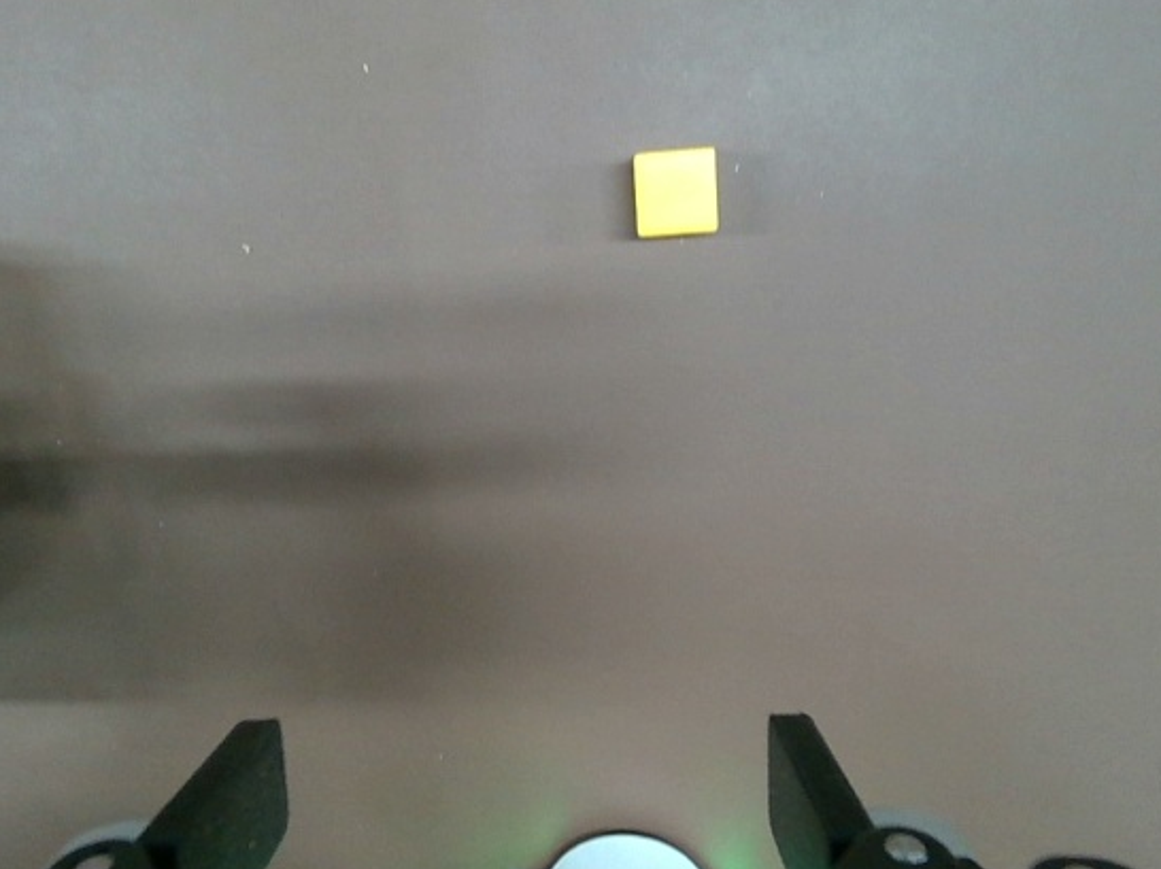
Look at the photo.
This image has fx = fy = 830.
Jaw opening for the small bright yellow cube block at (672, 181), in millimeters? A rough figure will do. -> 49 mm
